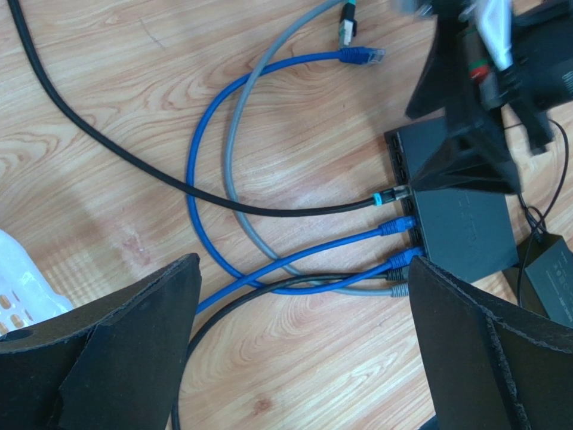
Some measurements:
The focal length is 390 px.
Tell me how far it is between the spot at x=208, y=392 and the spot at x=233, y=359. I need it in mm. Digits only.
33
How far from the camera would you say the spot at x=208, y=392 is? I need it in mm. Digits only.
317
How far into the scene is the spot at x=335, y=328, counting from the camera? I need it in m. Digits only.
0.346
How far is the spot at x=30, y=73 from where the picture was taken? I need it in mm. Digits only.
282
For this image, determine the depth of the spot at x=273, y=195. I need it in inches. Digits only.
13.0
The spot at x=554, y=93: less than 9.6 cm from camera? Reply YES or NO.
NO.
